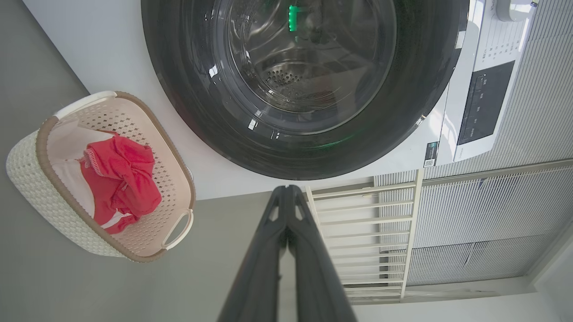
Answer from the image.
<question>Need to know the nearer one: the spot at x=451, y=175 or the spot at x=266, y=149.</question>
<answer>Comparing the spot at x=451, y=175 and the spot at x=266, y=149, the smaller distance from the camera belongs to the spot at x=266, y=149.</answer>
<question>Looking at this photo, is the spot at x=347, y=212 farther from the camera than the spot at x=442, y=260? Return a boolean.</question>
<answer>false</answer>
<question>Can you tell how far the spot at x=102, y=231 is from the camera? No need to be exact.</question>
<answer>The spot at x=102, y=231 has a depth from the camera of 0.3 m.</answer>
<question>what depth is the spot at x=501, y=228 at
No need to be exact.</question>
<answer>The spot at x=501, y=228 lies at roughly 1.7 m from the camera.</answer>
<question>What is the direct line distance between the spot at x=501, y=228 and the spot at x=490, y=273? No need to be exact.</question>
<answer>The Euclidean distance from the spot at x=501, y=228 to the spot at x=490, y=273 measures 0.7 m.</answer>
<question>If you stretched a string from the spot at x=266, y=149 straight to the spot at x=442, y=260, how long would it be? No need to be exact.</question>
<answer>The vector from the spot at x=266, y=149 to the spot at x=442, y=260 has a length of 2.4 m.</answer>
